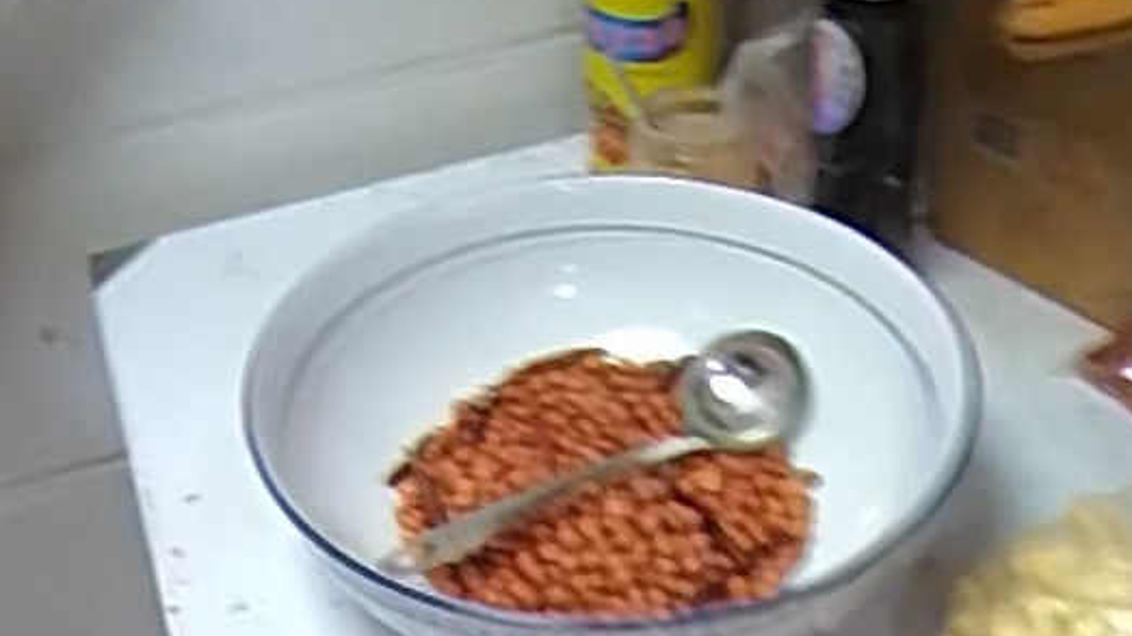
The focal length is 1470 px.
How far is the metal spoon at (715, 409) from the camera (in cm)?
77.3
